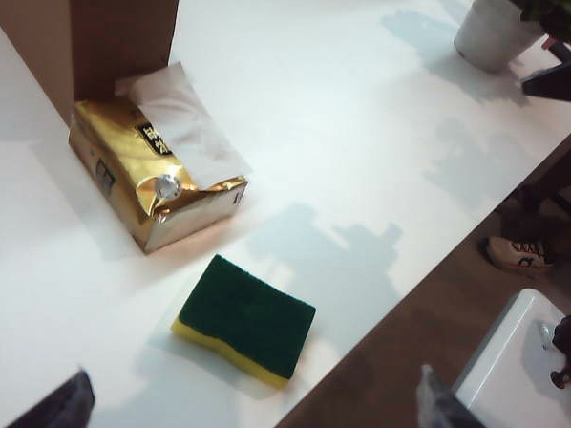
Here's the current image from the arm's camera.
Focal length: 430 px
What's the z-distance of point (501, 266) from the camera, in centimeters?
178.9 cm.
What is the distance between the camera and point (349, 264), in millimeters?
463 mm.
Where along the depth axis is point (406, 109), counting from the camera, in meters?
0.686 m.
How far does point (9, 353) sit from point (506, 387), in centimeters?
45.0 cm.
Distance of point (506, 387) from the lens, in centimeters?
44.5 cm.
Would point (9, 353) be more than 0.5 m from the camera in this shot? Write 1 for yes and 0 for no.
0
